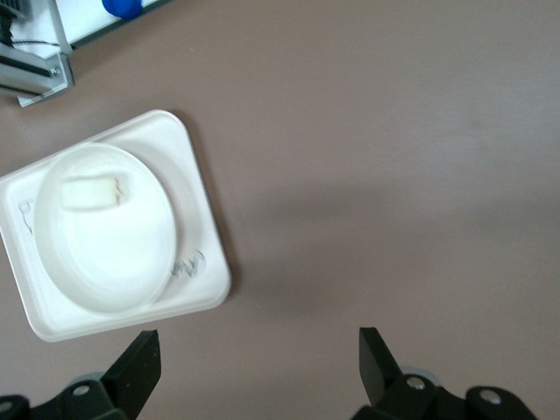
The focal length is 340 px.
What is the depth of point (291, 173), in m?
0.342
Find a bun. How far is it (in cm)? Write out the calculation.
Position in the image: (88, 193)
Endpoints: (88, 178), (91, 210)
Apparent size = √((91 - 88)² + (210 - 178)²) = 32 px
Physical size ≈ 3.6 cm
Depth = focal length × physical size / apparent size = 340 × 3.6 / 32 = 38.2 cm
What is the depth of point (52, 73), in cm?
39.7
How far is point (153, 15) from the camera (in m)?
0.365
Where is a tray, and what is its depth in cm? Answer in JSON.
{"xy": [200, 185], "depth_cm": 36.7}
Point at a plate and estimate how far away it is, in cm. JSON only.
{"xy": [105, 255], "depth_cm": 41.6}
